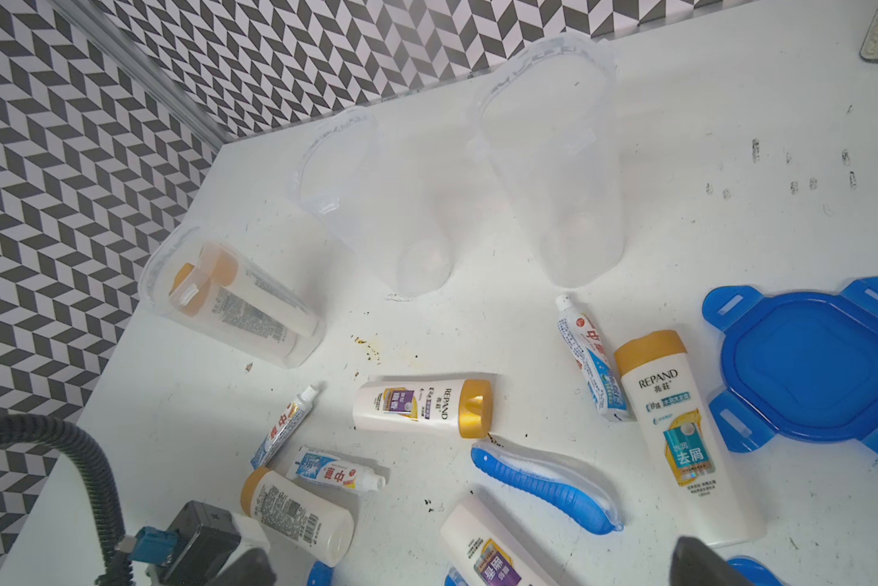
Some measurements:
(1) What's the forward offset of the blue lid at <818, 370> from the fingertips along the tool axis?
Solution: 13.4cm.
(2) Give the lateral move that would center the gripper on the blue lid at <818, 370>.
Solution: Right by 21.1cm.
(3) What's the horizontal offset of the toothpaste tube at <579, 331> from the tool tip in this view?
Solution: Right by 9.5cm.
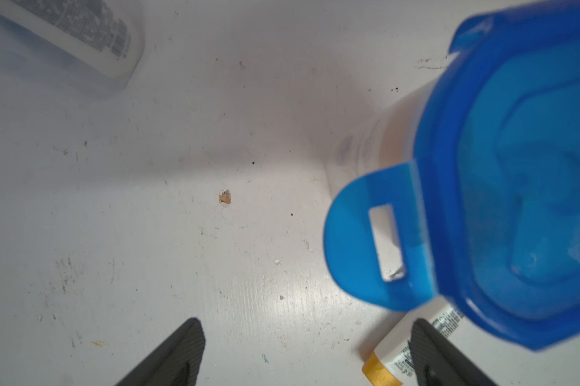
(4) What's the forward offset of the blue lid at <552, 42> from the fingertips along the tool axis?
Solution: 0.9cm.
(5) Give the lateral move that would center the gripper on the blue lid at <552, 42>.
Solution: Right by 6.5cm.
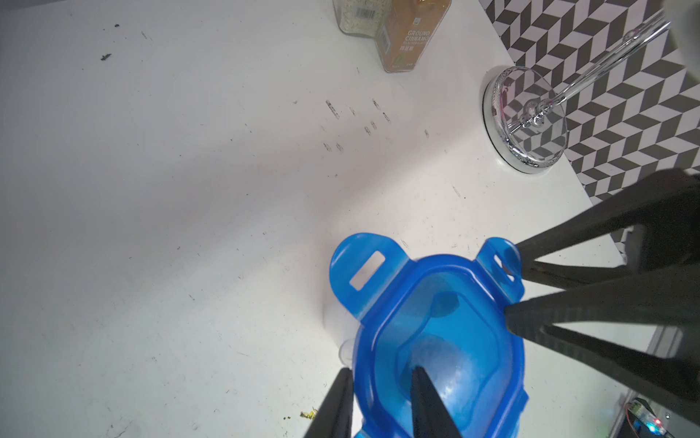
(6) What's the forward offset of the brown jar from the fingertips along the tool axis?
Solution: 23.8cm.
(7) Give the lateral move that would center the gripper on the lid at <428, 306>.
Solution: Right by 2.6cm.
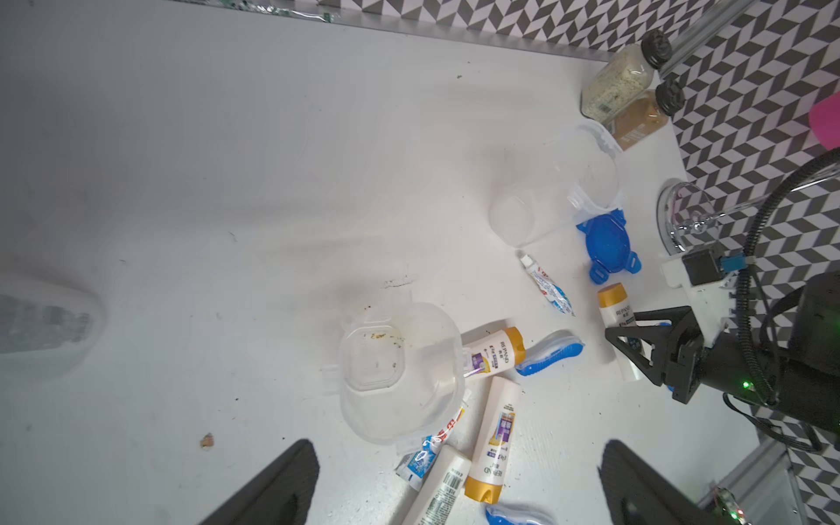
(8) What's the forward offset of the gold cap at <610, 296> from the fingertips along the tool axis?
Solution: 27.8cm.
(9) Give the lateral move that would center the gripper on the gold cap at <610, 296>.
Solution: Right by 21.7cm.
